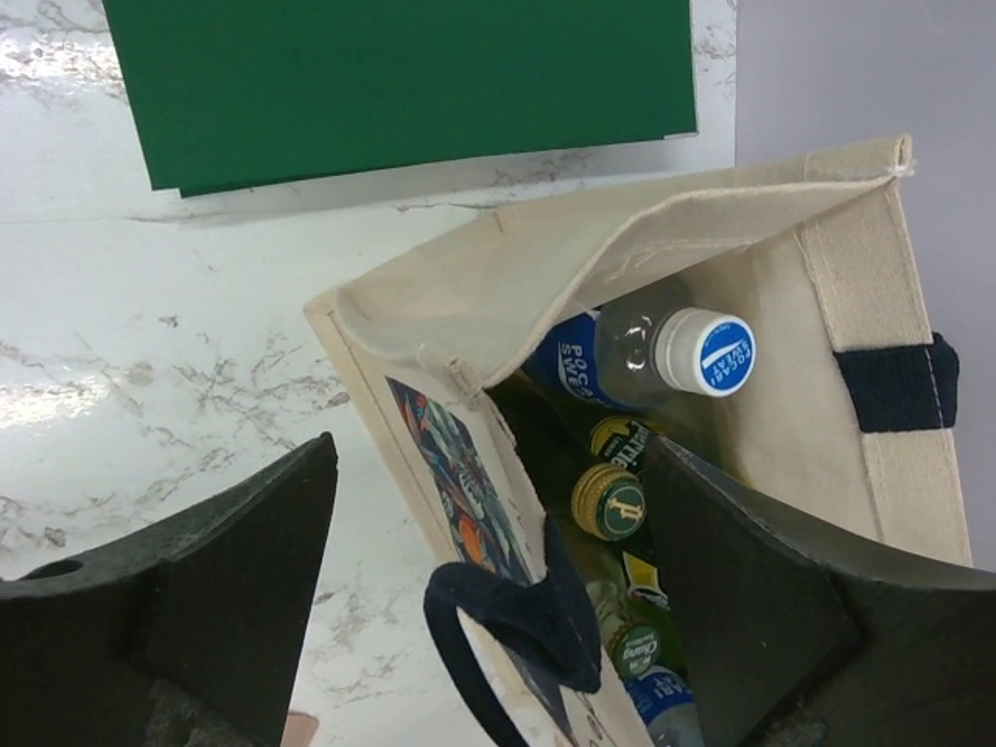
Relative to the cap located at <704, 349>, is steering to the right a move toward or away from it?
=> Toward
If the gripper must move toward the blue Pocari Sweat bottle located at <662, 699>, should it shift left or right in this view?
=> Right
